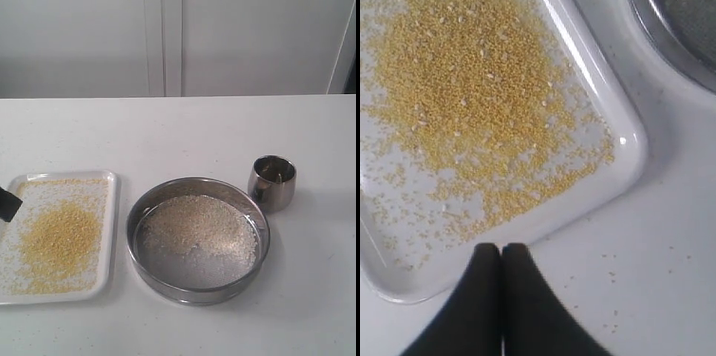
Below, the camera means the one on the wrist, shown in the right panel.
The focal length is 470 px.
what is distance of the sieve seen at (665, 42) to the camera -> 27.9 centimeters
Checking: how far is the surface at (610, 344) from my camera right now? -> 29.6 centimeters
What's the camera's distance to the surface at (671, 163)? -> 30.2 centimeters
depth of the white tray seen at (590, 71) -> 29.9 centimeters
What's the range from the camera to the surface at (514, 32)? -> 29.6 centimeters
